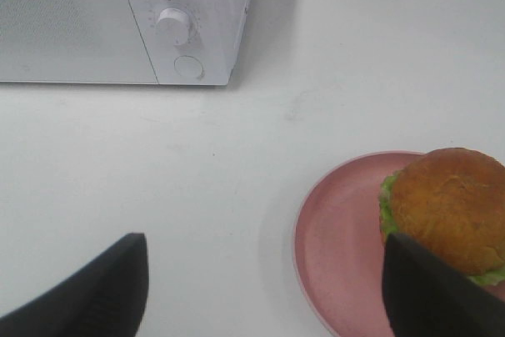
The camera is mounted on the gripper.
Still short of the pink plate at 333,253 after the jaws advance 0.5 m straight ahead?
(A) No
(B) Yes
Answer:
A
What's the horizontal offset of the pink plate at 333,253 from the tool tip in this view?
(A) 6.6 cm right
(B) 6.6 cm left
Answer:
A
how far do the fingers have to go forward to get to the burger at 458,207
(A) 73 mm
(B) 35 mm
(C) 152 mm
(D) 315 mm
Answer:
C
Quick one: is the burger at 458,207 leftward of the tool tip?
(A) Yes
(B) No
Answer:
B
